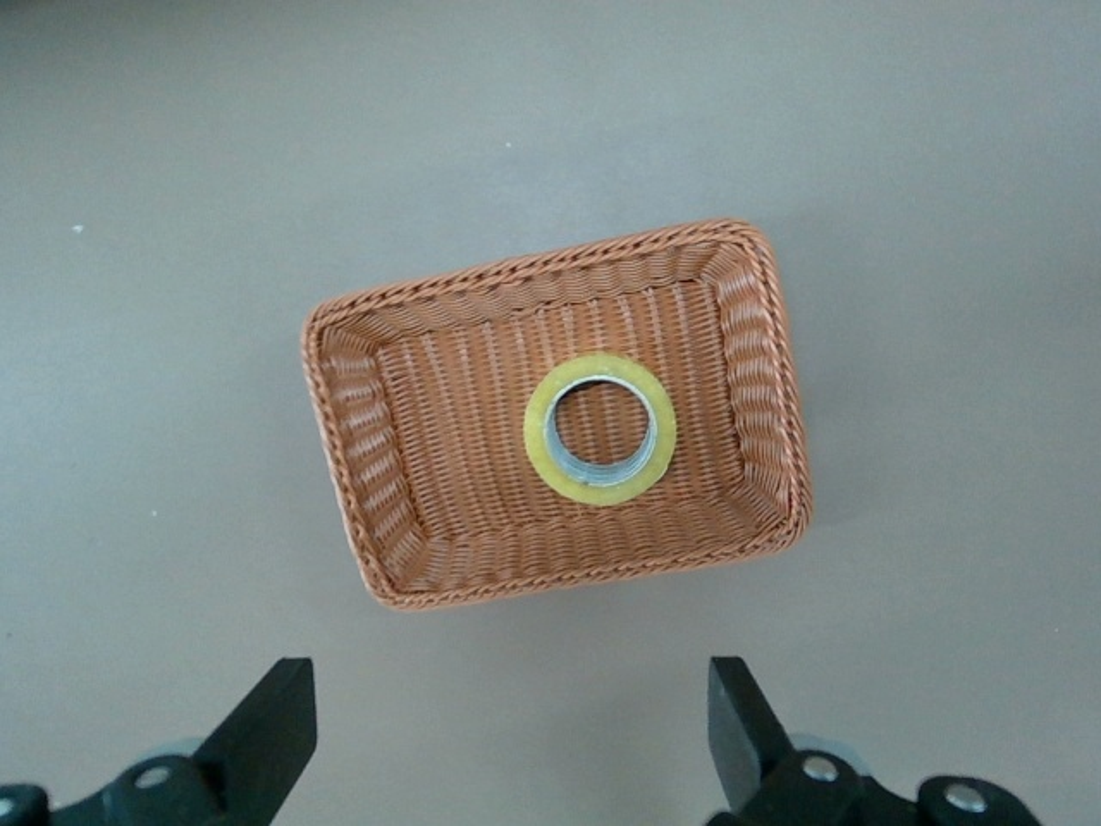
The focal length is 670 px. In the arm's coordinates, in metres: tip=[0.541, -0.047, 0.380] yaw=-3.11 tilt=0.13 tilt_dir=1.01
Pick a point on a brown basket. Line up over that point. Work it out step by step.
Brown basket: at (425, 370)
Where the gripper would land: (577, 404)
Error right in the image ≈ -0.122 m
Error up in the image ≈ 0.030 m
Image right, in the arm's axes = (cos(yaw), sin(yaw)) = (cos(-3.11), sin(-3.11)) = (-1.000, -0.032)
Image up, in the arm's axes = (-sin(yaw), cos(yaw)) = (0.032, -1.000)
Move = error right * image right + error up * image up = -0.122 * (-1.000, -0.032) + 0.030 * (0.032, -1.000) = (0.123, -0.026) m
Target = tip + move = (0.541, -0.047) + (0.123, -0.026) = (0.664, -0.073) m
Distance to move = sqrt(0.123^2 + (-0.026)^2) = 0.126 m
Lined up before moving (within 0.02 m)? 0.126 >= 0.02, so no
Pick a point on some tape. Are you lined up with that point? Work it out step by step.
Tape: at (590, 482)
Where the gripper would land: (577, 404)
Error right in the image ≈ 0.011 m
Error up in the image ≈ -0.051 m
Image right, in the arm's axes = (cos(yaw), sin(yaw)) = (cos(-3.11), sin(-3.11)) = (-1.000, -0.032)
Image up, in the arm's axes = (-sin(yaw), cos(yaw)) = (0.032, -1.000)
Move = error right * image right + error up * image up = 0.011 * (-1.000, -0.032) + (-0.051) * (0.032, -1.000) = (-0.013, 0.051) m
Target = tip + move = (0.541, -0.047) + (-0.013, 0.051) = (0.528, 0.004) m
Distance to move = sqrt((-0.013)^2 + 0.051^2) = 0.053 m
Lined up (within 0.02 m)? 0.053 >= 0.02, so no
